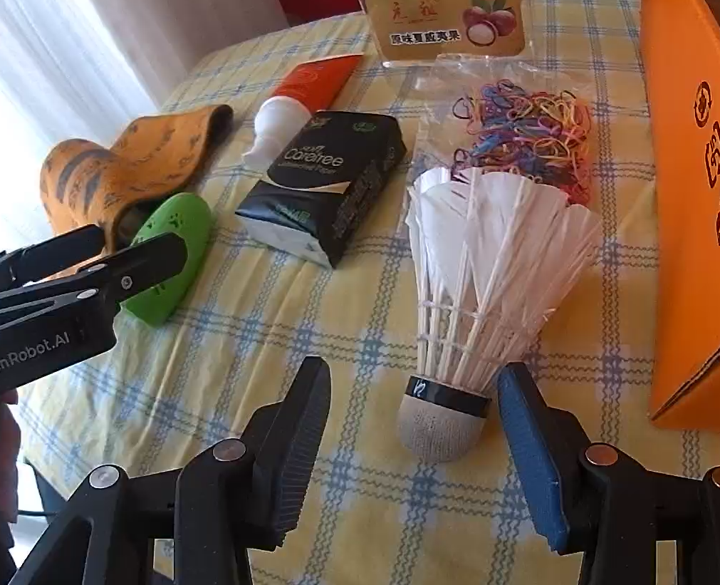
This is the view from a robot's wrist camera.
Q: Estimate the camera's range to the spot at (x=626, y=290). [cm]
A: 14.2 cm.
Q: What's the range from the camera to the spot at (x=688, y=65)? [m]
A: 0.093 m.
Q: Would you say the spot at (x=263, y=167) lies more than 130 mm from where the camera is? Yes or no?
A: Yes.
